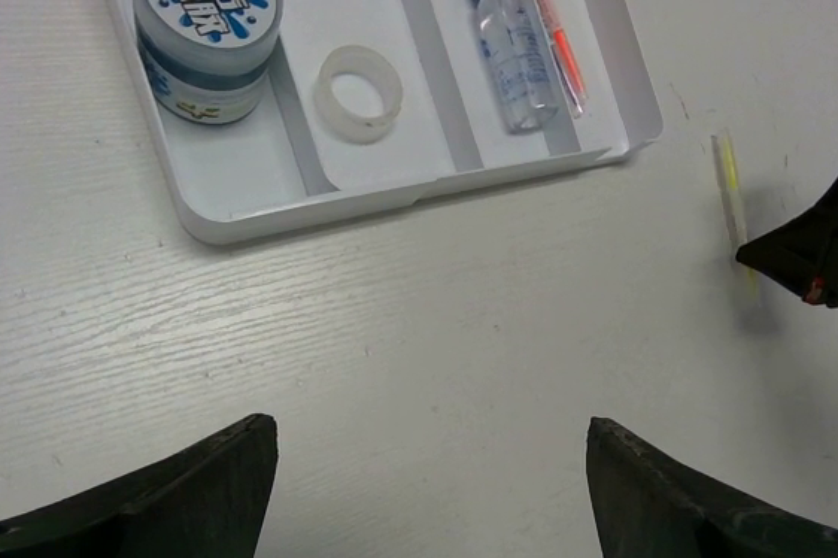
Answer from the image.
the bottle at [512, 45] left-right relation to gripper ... right
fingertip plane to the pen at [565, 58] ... 0.365 meters
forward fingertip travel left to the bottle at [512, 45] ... 0.333 meters
